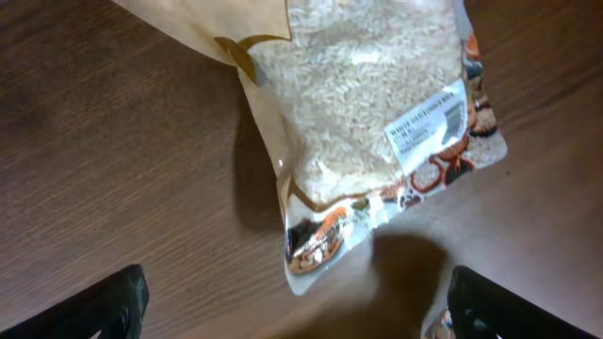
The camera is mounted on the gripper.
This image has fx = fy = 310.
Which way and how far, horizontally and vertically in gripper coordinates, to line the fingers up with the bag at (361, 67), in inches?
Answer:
Go 1.1in to the right and 2.2in up.
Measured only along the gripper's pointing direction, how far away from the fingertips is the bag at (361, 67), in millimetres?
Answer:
Roughly 73mm.
